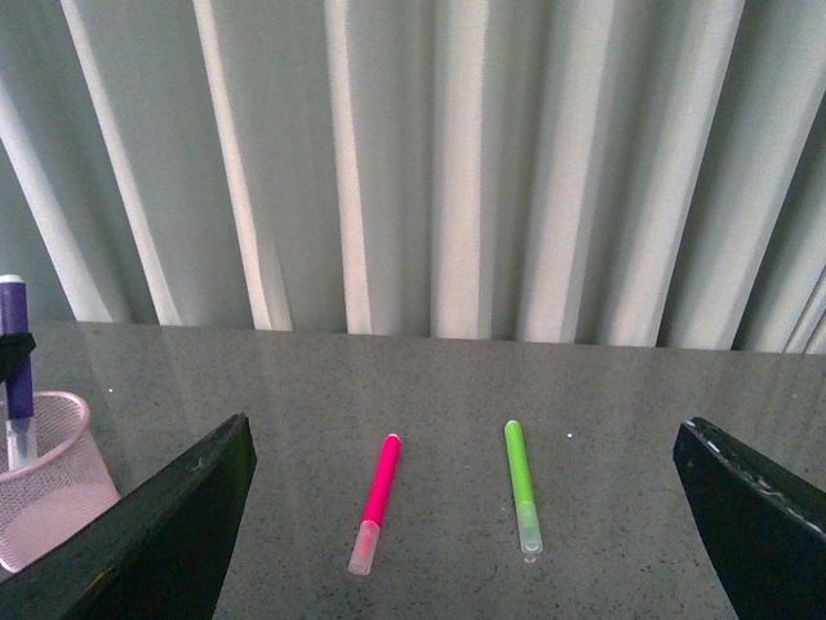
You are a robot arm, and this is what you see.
### Report the distance the green marker lies ahead of the fingertips along the gripper's heading. Round it. Answer in a sentence.
Depth-wise, along the approach, the green marker lies in front of the fingers by 23 centimetres.

### Across and up/down, how far is the purple pen at (21, 438) from where the TCP is pointing? Round it. Answer in a sentence.
Lining up the fingers on the purple pen at (21, 438) means moving them 28 centimetres to the left and 18 centimetres down.

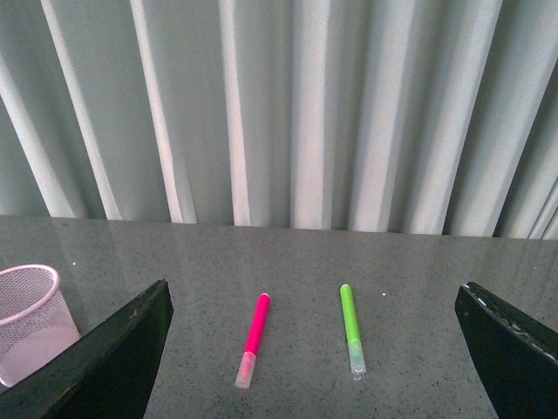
### Report the distance the green marker lies ahead of the fingertips along the gripper's heading. Round it. Answer in a sentence.
Depth-wise, along the approach, the green marker lies in front of the fingers by 23 centimetres.

### Across and up/down, how far is the pink pen from where the TCP is pointing? Round it. Answer in a sentence.
Lining up the fingers on the pink pen means moving them 3 centimetres to the left and 26 centimetres down.

